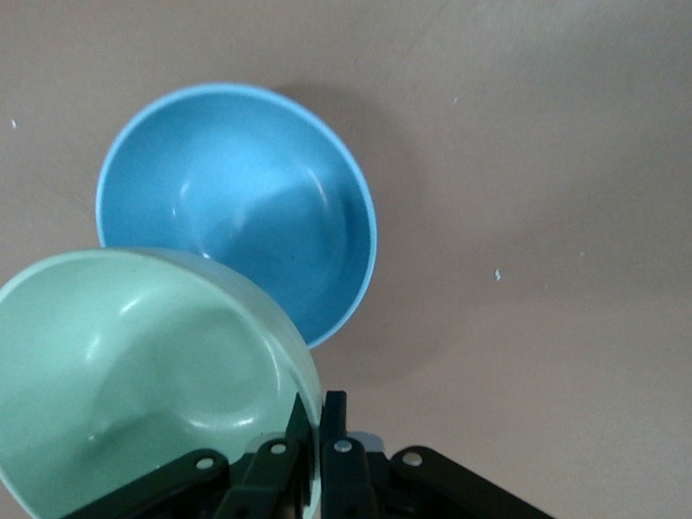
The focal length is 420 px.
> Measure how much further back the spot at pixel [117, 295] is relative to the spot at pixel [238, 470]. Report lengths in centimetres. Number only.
6.5
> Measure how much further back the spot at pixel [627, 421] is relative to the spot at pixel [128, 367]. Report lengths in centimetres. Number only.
7.6
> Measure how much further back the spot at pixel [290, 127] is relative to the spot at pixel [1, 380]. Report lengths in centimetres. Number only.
5.8
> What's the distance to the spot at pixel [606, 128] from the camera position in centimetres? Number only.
21.5
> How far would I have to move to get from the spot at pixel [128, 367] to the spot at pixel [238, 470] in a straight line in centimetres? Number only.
10.7
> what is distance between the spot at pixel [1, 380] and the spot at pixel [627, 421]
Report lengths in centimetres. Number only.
33.5
